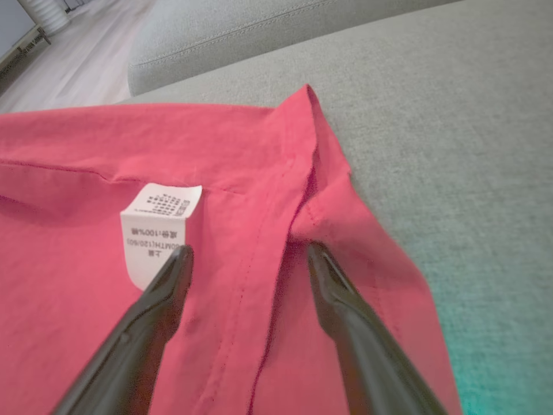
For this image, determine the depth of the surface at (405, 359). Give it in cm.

6 cm

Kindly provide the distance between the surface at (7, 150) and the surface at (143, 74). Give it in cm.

37 cm

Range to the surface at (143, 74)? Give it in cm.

45 cm

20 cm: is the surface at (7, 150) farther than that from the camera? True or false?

false

